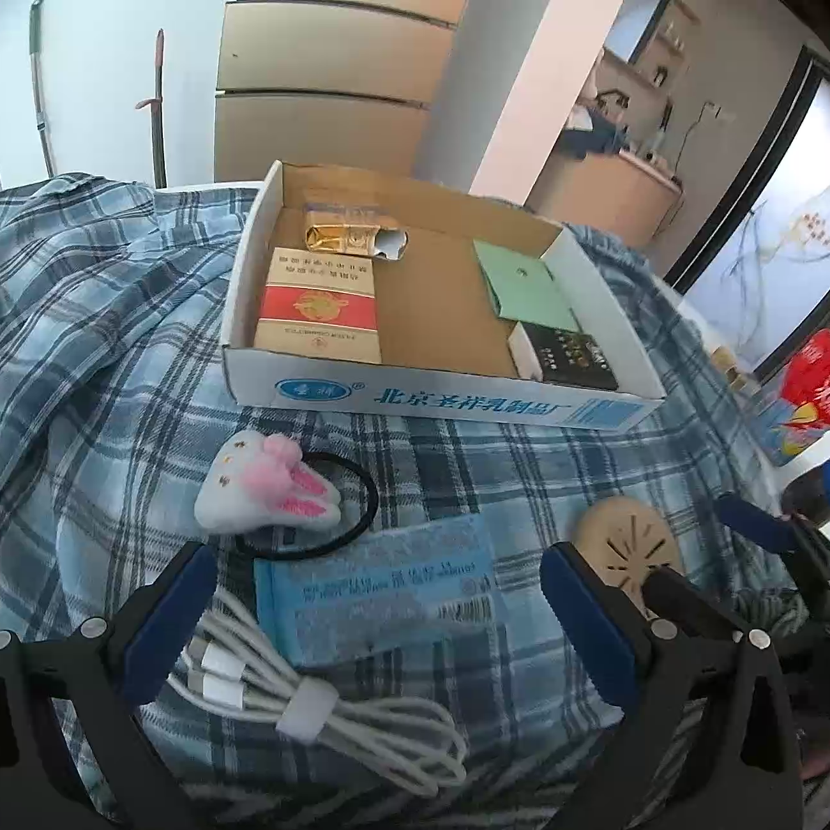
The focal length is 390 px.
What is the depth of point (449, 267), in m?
0.261
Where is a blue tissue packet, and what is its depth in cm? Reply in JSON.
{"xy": [373, 591], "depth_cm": 11.6}
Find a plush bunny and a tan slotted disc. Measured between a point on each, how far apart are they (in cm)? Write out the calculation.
Plush bunny: at (268, 492), depth ≈ 12.6 cm
Tan slotted disc: at (629, 543), depth ≈ 16.4 cm
Gap in the image plane ≈ 16.7 cm
Depth gap = 16.4 - 12.6 = 3.8 cm
Straight-line distance = sqrt(gap in the image plane^2 + depth gap^2) = sqrt(16.7^2 + 3.8^2) = 17.1 cm
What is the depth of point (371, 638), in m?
0.110
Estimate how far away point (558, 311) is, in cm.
26.2
